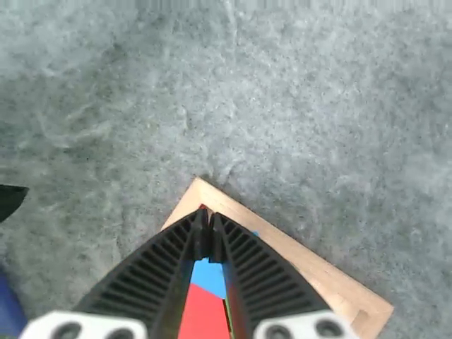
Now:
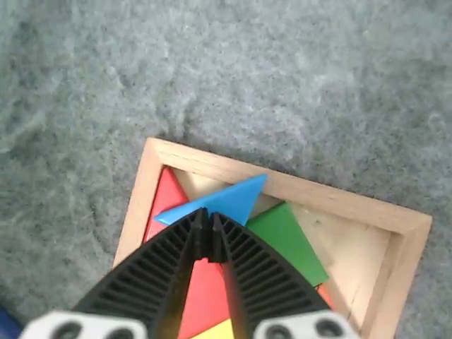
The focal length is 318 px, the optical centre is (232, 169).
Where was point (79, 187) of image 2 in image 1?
[118, 197]
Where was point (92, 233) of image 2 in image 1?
[116, 239]
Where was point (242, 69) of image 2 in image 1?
[286, 147]
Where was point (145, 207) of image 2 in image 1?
hidden
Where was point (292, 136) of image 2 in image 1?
[309, 212]
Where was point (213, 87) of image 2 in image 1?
[259, 153]
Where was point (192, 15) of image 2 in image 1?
[261, 91]
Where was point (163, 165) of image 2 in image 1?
[201, 204]
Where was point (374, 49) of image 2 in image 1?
[388, 167]
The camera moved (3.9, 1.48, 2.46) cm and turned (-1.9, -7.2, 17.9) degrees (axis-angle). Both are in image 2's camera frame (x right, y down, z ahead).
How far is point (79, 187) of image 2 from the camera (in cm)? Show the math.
Same point in image 1: (118, 197)
Lens distortion: small
With the camera's turn undone = (118, 197) rotated by (1.9, 7.2, -17.9) degrees = (173, 212)
Parallax in x = 173 - 79 = 94 px
Pixels from centre = 173 - 232 = -59 px
Depth = (focal length * move right - pixels from centre * move ahead) / parallax = (318 * 3.9 - (-59) * 2.46) / 94 = (1240.2 - (-145.14)) / 94 = 1385.34 / 94 = 14.7 cm
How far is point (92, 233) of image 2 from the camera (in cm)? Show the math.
Same point in image 1: (116, 239)
Lens distortion: small
With the camera's turn undone = (116, 239) rotated by (1.9, 7.2, -17.9) degrees = (184, 251)
Parallax in x = 184 - 92 = 92 px
Pixels from centre = 184 - 232 = -48 px
Depth = (focal length * move right - pixels from centre * move ahead) / parallax = (318 * 3.9 - (-48) * 2.46) / 92 = (1240.2 - (-118.08)) / 92 = 1358.28 / 92 = 14.8 cm
